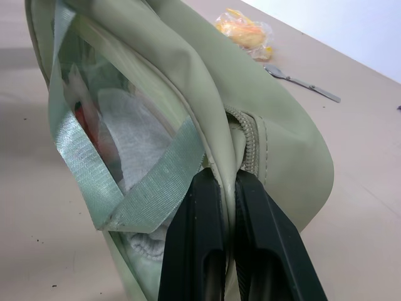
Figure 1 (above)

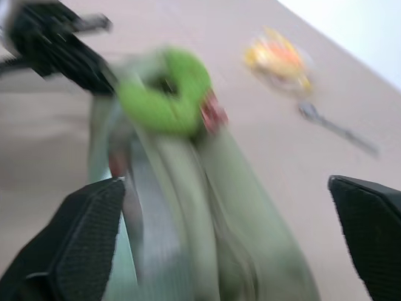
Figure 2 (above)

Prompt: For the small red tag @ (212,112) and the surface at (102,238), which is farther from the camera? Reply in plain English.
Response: The small red tag @ (212,112) is further away.

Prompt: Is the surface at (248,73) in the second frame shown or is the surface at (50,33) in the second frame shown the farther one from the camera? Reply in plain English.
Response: The surface at (248,73) in the second frame shown is farther.

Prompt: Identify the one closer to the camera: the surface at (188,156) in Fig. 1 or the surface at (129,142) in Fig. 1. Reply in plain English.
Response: The surface at (188,156) in Fig. 1 is nearer.

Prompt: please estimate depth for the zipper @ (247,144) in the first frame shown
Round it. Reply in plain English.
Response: Looks like 10cm.

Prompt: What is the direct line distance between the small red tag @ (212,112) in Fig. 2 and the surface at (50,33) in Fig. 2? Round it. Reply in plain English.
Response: They're about 17cm apart.

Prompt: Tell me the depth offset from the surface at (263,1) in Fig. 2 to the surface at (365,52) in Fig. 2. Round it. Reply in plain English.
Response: That's about -21cm.

